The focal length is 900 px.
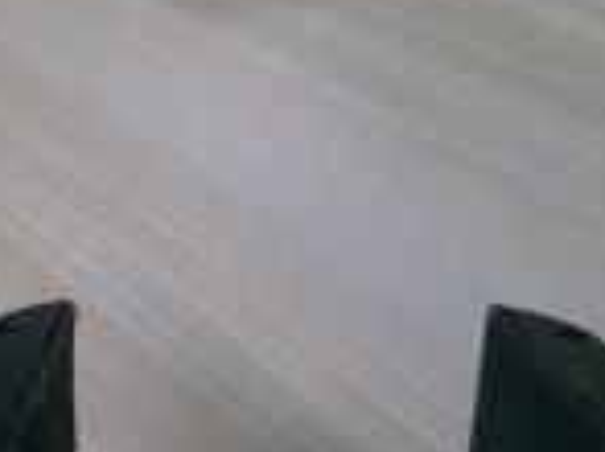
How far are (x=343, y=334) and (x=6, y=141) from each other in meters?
0.075

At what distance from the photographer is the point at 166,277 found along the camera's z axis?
147 mm

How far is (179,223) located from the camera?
0.151 metres

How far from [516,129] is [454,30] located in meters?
0.023

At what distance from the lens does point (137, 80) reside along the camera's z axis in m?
0.167

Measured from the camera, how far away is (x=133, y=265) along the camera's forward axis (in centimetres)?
14.9

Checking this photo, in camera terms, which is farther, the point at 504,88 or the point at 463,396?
the point at 504,88

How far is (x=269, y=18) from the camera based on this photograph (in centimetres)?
17.0

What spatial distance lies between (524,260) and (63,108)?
8.7 cm

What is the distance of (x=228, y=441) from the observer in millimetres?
132

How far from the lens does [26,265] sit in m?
0.152

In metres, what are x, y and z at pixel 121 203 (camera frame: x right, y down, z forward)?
(-0.032, -0.004, 0.155)

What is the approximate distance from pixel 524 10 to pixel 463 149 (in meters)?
0.030

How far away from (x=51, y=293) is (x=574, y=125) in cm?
9.0

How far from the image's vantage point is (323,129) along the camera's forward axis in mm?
156

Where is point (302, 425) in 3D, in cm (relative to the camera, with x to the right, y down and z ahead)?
(0.0, 3.0, 13.2)

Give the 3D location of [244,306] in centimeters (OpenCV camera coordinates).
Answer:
(-1.0, 1.3, 14.3)

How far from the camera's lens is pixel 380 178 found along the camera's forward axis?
5.92 inches

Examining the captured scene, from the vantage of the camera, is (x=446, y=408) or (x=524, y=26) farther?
(x=524, y=26)
